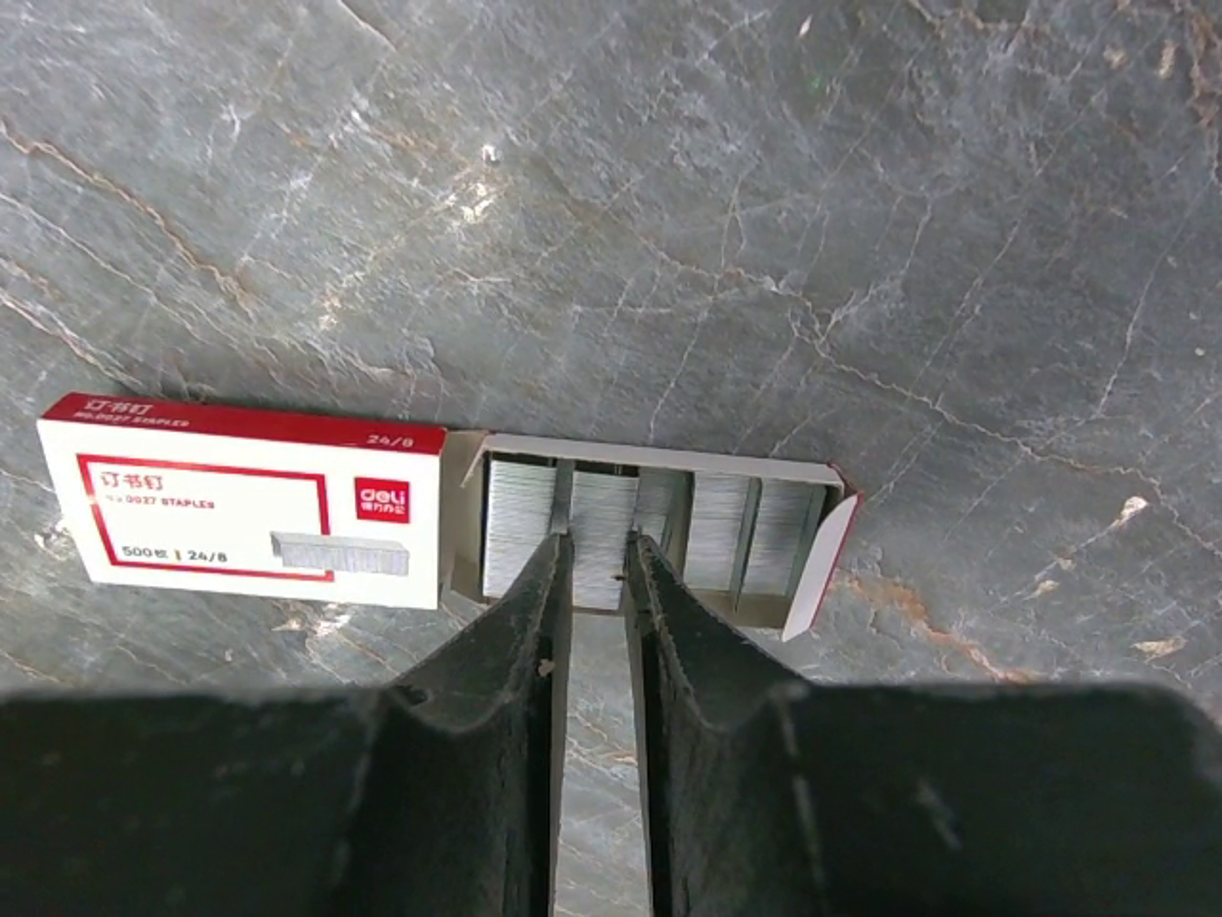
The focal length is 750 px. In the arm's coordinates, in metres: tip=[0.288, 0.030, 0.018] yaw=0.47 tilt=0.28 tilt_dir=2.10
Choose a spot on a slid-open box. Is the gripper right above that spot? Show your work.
Slid-open box: at (210, 497)
Going straight down, the gripper lands at: (597, 528)
Gap right in the image ≈ -0.072 m
Gap up in the image ≈ 0.015 m
Image right, in the arm's axes = (cos(yaw), sin(yaw)) = (cos(0.47), sin(0.47)) = (0.892, 0.453)
Image up, in the arm's axes = (-sin(yaw), cos(yaw)) = (-0.453, 0.892)
Move = gap right × image right + gap up × image up = -0.072 × (0.892, 0.453) + 0.015 × (-0.453, 0.892) = (-0.071, -0.019) m
New position = tip + move = (0.288, 0.030) + (-0.071, -0.019) = (0.217, 0.011) m
Length of the move = √((-0.071)² + (-0.019)²) = 0.073 m
Lined up (within 0.02 m)? 0.073 ≥ 0.02, so no
